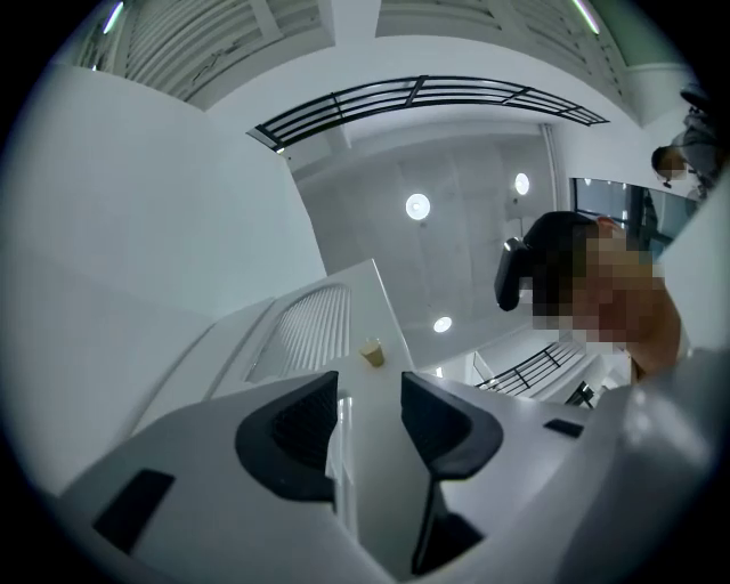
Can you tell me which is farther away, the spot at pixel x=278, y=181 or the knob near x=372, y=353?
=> The spot at pixel x=278, y=181 is more distant.
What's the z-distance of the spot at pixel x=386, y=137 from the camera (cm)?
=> It's roughly 247.1 cm from the lens.
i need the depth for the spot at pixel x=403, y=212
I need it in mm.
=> Approximately 4250 mm.
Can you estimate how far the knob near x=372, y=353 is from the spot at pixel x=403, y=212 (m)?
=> About 4.714 m apart.
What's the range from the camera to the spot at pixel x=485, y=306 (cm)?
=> Its depth is about 545.7 cm.
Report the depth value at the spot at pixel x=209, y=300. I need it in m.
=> The depth is 0.449 m.
